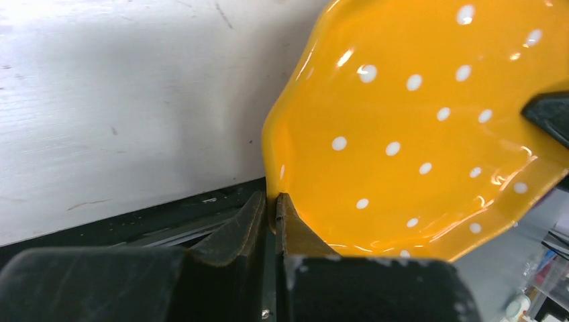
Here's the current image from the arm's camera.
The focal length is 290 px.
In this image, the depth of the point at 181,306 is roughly 0.036 meters.
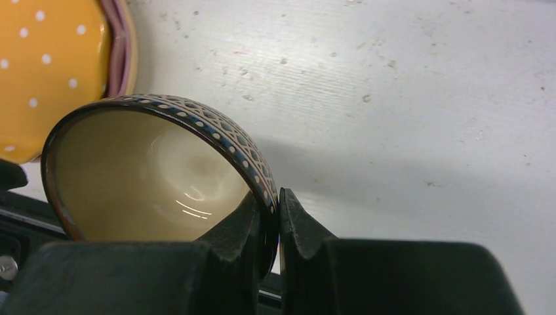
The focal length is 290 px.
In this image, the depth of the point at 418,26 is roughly 0.226 meters.
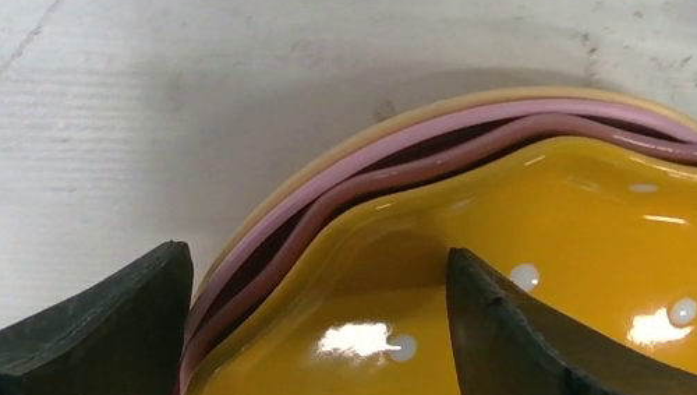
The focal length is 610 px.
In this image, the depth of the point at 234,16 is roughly 0.152 meters.
